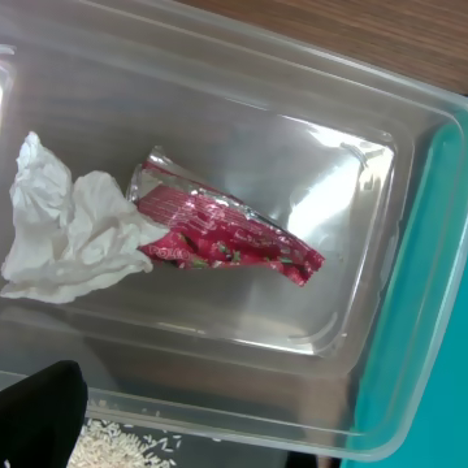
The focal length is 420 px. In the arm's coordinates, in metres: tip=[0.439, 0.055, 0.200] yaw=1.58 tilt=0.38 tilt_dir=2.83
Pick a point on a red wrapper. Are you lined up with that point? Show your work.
Red wrapper: pixel (222, 235)
Going straight down, the gripper lands at: (252, 263)
Offset right in the image ~ -0.018 m
Offset up in the image ~ 0.018 m
Image right, in the arm's axes = (cos(yaw), sin(yaw)) = (cos(1.58), sin(1.58)) = (-0.009, 1.000)
Image up, in the arm's axes = (-sin(yaw), cos(yaw)) = (-1.000, -0.009)
Move = offset right * image right + offset up * image up = -0.018 * (-0.009, 1.000) + 0.018 * (-1.000, -0.009) = (-0.018, -0.018) m
Goal = tip + move = (0.439, 0.055) + (-0.018, -0.018) = (0.421, 0.037) m
Distance to move = sqrt((-0.018)**2 + (-0.018)**2) = 0.025 m
Lined up (within 0.02 m)? 0.025 >= 0.02, so no
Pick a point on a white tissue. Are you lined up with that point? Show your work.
White tissue: pixel (83, 229)
Going straight down, the gripper lands at: (252, 263)
Offset right in the image ~ -0.096 m
Offset up in the image ~ 0.022 m
Image right, in the arm's axes = (cos(yaw), sin(yaw)) = (cos(1.58), sin(1.58)) = (-0.009, 1.000)
Image up, in the arm's axes = (-sin(yaw), cos(yaw)) = (-1.000, -0.009)
Move = offset right * image right + offset up * image up = -0.096 * (-0.009, 1.000) + 0.022 * (-1.000, -0.009) = (-0.021, -0.096) m
Goal = tip + move = (0.439, 0.055) + (-0.021, -0.096) = (0.418, -0.041) m
Distance to move = sqrt((-0.021)**2 + (-0.096)**2) = 0.098 m
Lined up (within 0.02 m)? 0.098 >= 0.02, so no
